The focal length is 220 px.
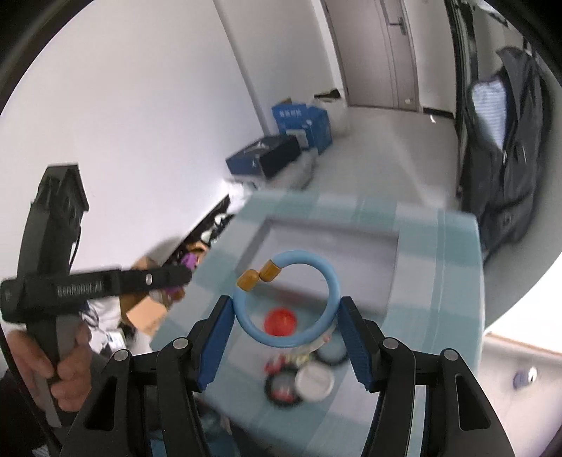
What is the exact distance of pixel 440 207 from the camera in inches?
32.83

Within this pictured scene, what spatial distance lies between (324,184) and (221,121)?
2.206 ft

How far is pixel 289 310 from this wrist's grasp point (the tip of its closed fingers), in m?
0.145

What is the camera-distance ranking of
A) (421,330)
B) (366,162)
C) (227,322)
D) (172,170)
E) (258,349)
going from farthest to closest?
(366,162) > (172,170) > (258,349) > (421,330) > (227,322)

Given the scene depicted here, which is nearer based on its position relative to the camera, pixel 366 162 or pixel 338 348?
pixel 338 348

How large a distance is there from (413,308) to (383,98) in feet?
8.009

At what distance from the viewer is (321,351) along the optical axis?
22.5cm

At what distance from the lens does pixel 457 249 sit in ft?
0.804

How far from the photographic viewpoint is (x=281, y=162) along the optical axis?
3.567 feet

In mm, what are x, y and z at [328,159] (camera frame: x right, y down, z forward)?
(274, -551, 1318)

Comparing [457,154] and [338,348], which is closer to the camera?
[338,348]

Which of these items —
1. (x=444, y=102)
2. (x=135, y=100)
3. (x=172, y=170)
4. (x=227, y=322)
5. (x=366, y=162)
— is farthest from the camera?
(x=444, y=102)

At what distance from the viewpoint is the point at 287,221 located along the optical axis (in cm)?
29.6

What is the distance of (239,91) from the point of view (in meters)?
1.016

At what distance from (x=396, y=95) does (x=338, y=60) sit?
0.723 metres

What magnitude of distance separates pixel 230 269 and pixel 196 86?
40.26 inches

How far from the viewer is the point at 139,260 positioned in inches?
31.49

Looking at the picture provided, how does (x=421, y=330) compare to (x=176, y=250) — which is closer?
(x=421, y=330)

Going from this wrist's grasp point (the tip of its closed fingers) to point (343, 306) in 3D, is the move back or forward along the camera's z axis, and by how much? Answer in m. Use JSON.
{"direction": "back", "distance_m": 0.020}

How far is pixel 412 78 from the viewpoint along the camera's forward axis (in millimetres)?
1418

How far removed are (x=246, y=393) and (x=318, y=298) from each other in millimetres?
146

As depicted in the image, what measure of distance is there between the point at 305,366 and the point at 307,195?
30.1 cm

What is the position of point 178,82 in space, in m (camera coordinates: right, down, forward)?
(-0.517, -0.773, 0.723)

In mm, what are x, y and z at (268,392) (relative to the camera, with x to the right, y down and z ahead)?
(-20, 166, 202)

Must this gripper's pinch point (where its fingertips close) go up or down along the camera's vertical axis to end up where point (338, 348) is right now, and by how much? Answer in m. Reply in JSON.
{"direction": "down", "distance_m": 0.083}

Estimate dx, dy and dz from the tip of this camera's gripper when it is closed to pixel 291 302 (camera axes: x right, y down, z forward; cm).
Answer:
(0.5, 3.6, 13.0)

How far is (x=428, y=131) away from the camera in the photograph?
1.331m
